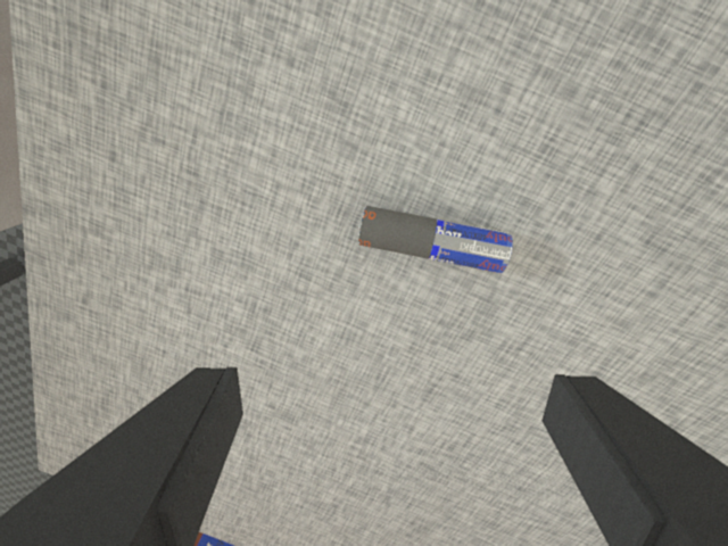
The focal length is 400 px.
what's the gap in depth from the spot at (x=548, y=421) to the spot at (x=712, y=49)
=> Approximately 5.4 centimetres
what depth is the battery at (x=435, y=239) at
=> Approximately 16.8 centimetres
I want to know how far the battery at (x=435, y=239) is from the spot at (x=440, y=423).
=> Approximately 12.8 centimetres
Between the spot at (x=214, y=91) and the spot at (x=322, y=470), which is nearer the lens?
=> The spot at (x=214, y=91)
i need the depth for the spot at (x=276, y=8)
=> Approximately 15.4 centimetres
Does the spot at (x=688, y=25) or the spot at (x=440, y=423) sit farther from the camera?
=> The spot at (x=440, y=423)
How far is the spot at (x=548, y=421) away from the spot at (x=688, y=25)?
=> Approximately 14.8 centimetres
